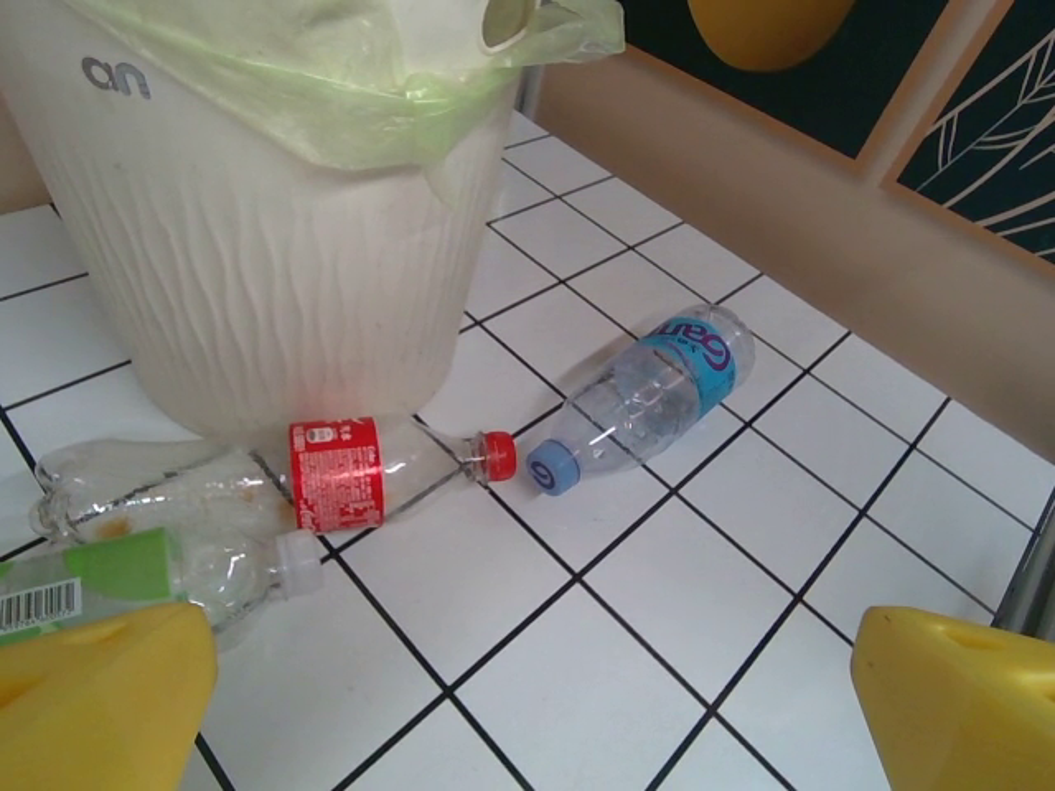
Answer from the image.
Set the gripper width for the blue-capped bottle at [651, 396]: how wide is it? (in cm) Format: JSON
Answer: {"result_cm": 6.8}
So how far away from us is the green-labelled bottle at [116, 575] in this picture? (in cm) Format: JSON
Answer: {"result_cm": 27.9}
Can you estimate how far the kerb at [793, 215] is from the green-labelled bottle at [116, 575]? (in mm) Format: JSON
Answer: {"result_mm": 653}
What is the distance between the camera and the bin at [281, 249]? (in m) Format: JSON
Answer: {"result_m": 0.283}
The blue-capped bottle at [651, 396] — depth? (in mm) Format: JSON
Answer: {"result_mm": 418}
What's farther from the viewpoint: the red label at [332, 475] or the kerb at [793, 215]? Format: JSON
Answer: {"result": "kerb"}
